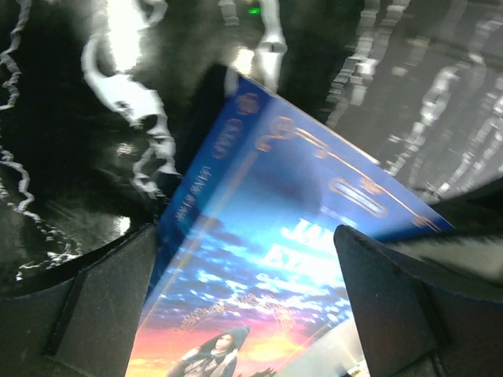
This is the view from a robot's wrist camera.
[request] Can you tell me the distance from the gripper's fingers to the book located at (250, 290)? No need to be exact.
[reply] Approx. 50mm.
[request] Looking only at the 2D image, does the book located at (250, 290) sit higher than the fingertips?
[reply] No.
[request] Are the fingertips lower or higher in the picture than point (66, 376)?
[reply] Higher.
